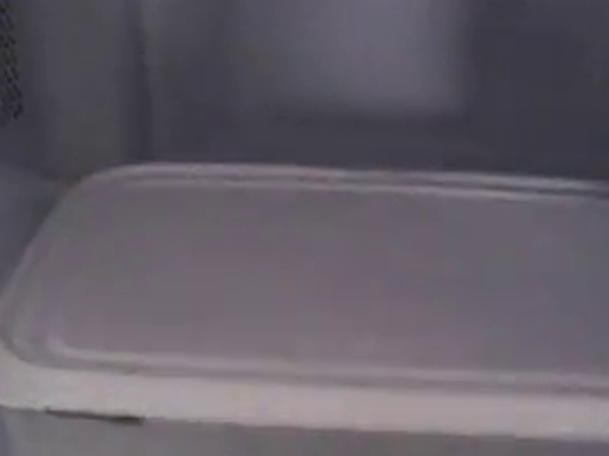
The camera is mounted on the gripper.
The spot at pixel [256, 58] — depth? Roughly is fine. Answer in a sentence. The distance from the camera to the spot at pixel [256, 58] is 20 inches.
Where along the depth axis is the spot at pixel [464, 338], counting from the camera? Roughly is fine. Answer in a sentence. The camera is separated from the spot at pixel [464, 338] by 11 inches.
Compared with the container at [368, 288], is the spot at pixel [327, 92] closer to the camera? no
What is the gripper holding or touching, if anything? No gripper is visible.
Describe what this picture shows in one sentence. A pale rectangular container with rounded corners and a lid sits inside a dim, grey enclosed space that looks like the inside of an appliance.
